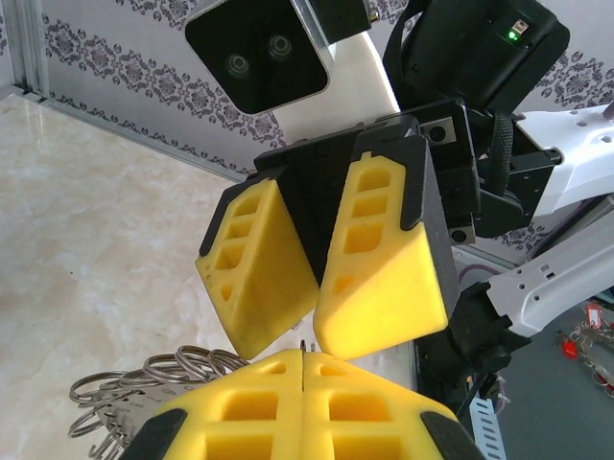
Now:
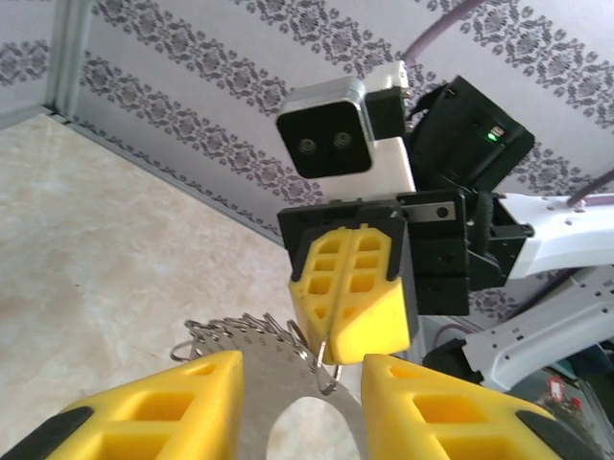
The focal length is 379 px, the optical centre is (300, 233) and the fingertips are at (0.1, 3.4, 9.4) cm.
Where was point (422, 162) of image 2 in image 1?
[420, 81]
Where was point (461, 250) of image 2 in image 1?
[468, 185]
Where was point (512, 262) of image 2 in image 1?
[538, 197]
